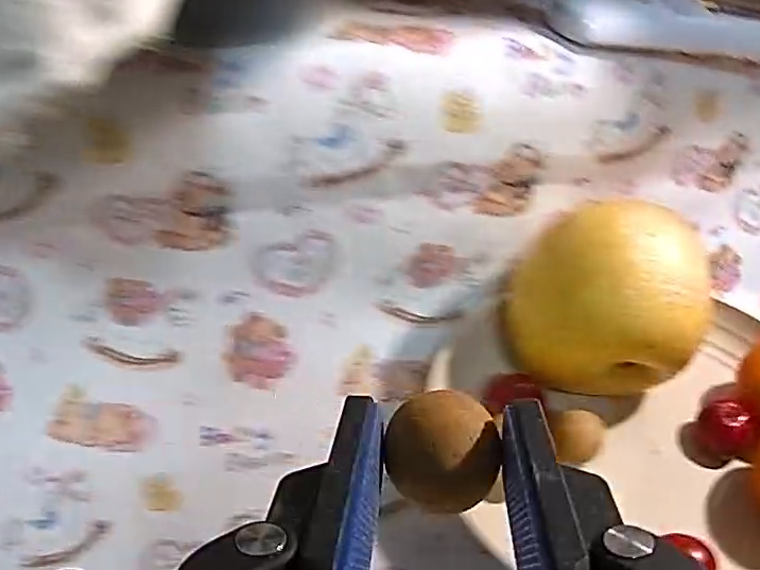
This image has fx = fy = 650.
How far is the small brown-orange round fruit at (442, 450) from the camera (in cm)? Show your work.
Actual size ~ 2.4 cm
Opposite edges: (442, 391), (442, 512)
Apparent size = 512 - 391 = 121 px
Distance from the camera = focal length * actual size / apparent size = 650 * 2.4 / 121 = 12.9 cm
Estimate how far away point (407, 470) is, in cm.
11.8
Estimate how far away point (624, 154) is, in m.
0.298
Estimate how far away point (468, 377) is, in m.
0.275
